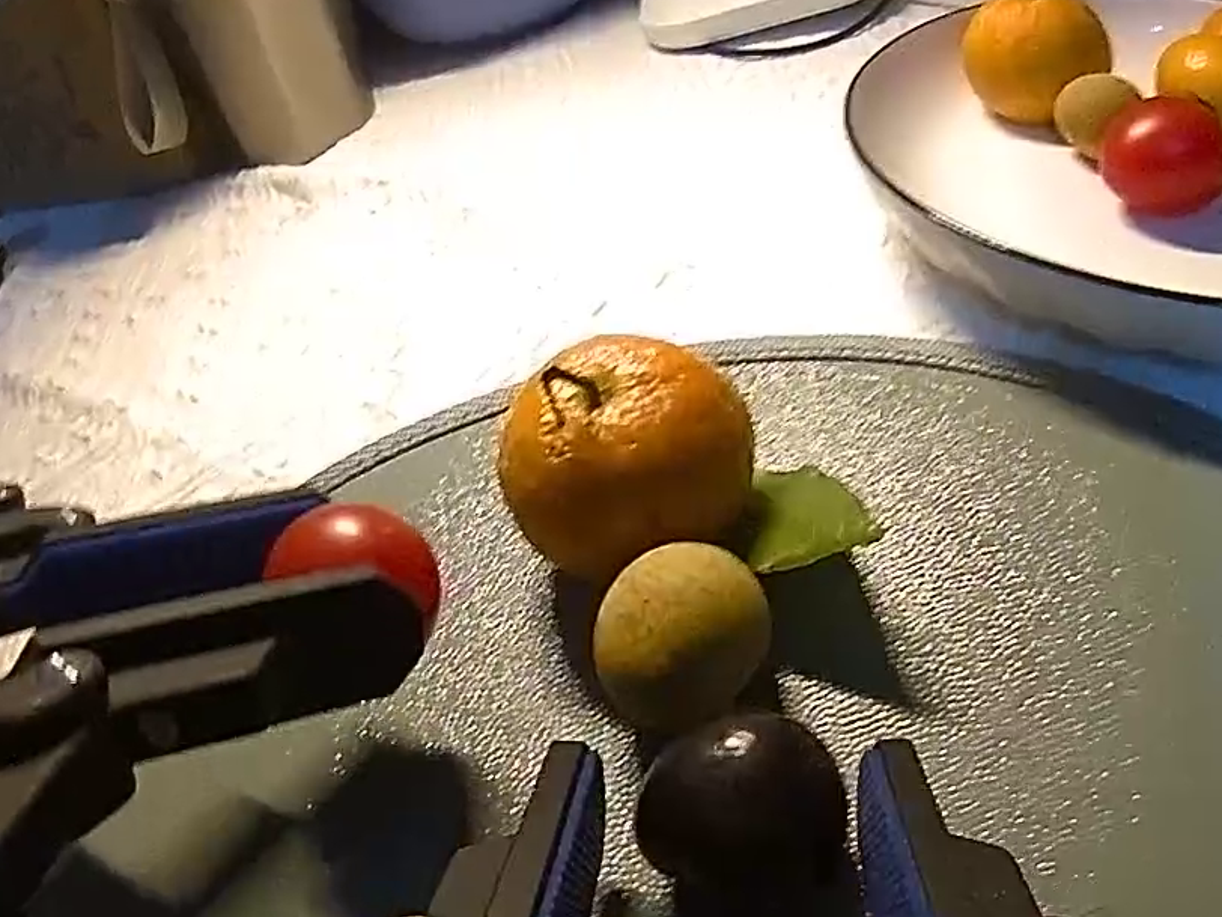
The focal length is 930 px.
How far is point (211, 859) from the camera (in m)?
0.142
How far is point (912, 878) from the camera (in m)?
0.090
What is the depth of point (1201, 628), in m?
0.135
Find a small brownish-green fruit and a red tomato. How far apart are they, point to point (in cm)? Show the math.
Small brownish-green fruit: at (685, 628), depth ≈ 13.0 cm
Red tomato: at (343, 533), depth ≈ 12.6 cm
Difference in the image plane ≈ 5.1 cm
Depth difference = 13.0 - 12.6 = 0.4 cm
Total distance = sqrt(difference in the image plane^2 + depth difference^2) = sqrt(5.1^2 + 0.4^2) = 5.1 cm
